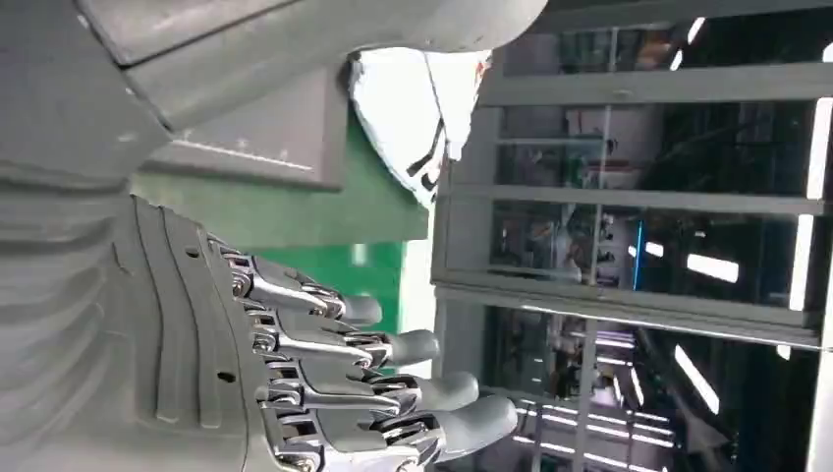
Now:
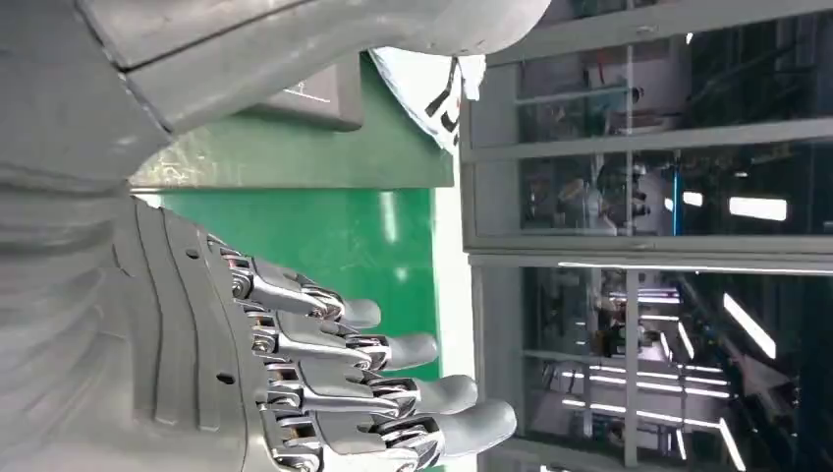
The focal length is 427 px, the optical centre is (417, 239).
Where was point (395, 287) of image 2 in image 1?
hidden
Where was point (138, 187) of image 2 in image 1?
hidden
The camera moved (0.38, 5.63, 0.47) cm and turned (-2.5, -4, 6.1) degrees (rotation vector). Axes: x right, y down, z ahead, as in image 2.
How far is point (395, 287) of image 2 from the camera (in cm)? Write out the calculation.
Same point in image 1: hidden, so can't triangulate
Depth ~ 65.1 cm
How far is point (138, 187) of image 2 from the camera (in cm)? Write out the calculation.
Same point in image 1: hidden, so can't triangulate
Depth ~ 28.8 cm
